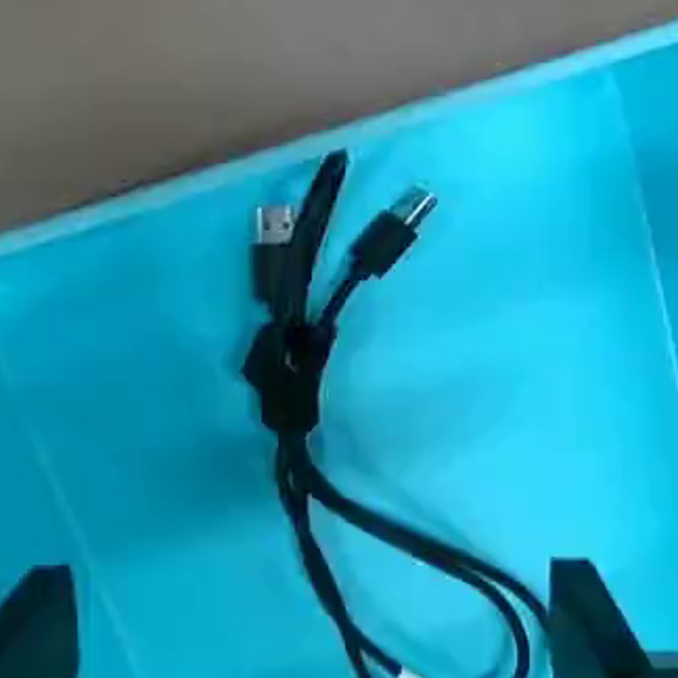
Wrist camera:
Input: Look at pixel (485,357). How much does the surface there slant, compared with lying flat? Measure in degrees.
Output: 1
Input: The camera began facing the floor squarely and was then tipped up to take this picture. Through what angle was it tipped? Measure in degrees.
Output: 17
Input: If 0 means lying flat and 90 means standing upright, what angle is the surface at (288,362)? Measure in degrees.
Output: 3
